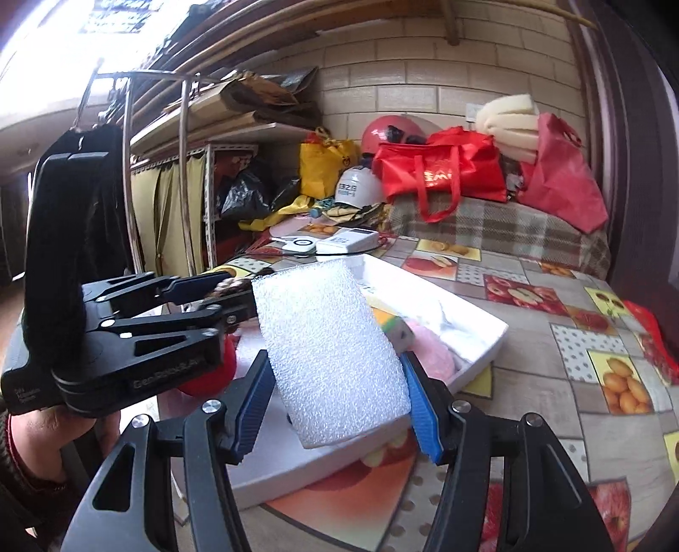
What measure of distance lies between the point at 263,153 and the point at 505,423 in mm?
1252

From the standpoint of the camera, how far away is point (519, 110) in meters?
0.47

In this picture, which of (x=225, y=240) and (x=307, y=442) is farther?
(x=225, y=240)

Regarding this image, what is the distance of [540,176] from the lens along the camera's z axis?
1.583ft

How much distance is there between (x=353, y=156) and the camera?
90.0 cm

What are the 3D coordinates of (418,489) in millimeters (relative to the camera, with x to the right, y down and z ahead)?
(49, 121, 117)

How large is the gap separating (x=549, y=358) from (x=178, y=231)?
1324 mm

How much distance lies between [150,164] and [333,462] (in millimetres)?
1591

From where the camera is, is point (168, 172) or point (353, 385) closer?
point (353, 385)

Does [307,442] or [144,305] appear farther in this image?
[144,305]

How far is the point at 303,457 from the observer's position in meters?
0.14

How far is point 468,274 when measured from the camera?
416 millimetres

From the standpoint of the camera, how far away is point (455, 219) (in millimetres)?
642

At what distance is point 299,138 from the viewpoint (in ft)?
3.02

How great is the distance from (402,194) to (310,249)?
14.53 inches

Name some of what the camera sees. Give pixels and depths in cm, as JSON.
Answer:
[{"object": "white foam block", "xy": [331, 353], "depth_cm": 10.4}, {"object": "fruit-patterned cloth", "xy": [552, 340], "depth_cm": 23.5}]

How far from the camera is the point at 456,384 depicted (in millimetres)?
164

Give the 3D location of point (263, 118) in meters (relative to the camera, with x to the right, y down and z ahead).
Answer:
(-0.228, -0.522, 0.670)
